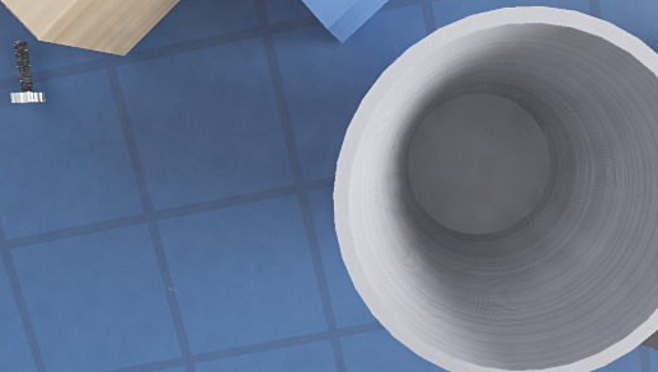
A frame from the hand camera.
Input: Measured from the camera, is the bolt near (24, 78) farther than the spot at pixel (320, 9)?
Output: Yep
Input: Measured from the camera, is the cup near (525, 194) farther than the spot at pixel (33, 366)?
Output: Nope
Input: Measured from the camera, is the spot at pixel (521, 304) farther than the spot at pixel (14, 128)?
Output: Nope
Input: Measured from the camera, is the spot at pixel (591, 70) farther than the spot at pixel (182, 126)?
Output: Nope
